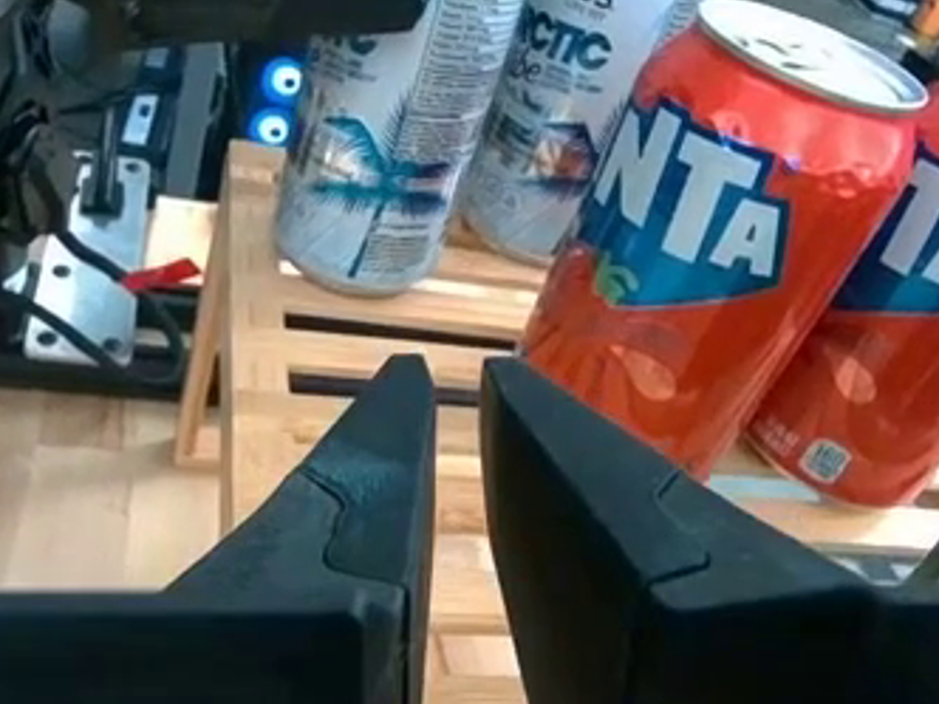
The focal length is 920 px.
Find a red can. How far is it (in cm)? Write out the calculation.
Pixel: (731, 270)
Edge pixels: (609, 148), (829, 293)
Apparent span = √((829 - 609)² + (293 - 148)²) = 263 px
Actual span ≈ 6.0 cm
Depth = focal length · actual span / apparent span = 920 · 6.0 / 263 = 21.0 cm
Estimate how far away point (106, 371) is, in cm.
44.6
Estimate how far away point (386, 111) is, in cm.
25.2
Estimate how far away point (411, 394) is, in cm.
9.3
